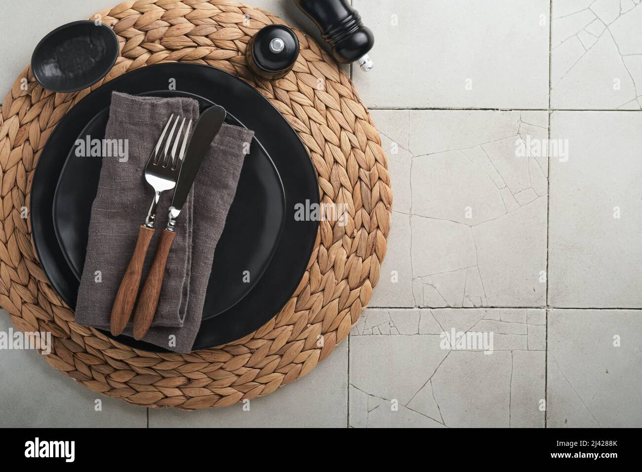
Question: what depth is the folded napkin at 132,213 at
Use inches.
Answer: 19.9in.

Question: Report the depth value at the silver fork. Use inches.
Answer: 19.9in.

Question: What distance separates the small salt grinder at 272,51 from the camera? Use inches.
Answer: 20.4in.

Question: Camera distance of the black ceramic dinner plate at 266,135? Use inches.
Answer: 21.1in.

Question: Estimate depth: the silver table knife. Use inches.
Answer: 19.8in.

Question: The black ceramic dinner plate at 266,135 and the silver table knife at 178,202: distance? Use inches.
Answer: 4.2in.

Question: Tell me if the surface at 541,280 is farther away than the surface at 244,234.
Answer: Yes.

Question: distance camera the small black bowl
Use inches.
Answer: 21.2in.

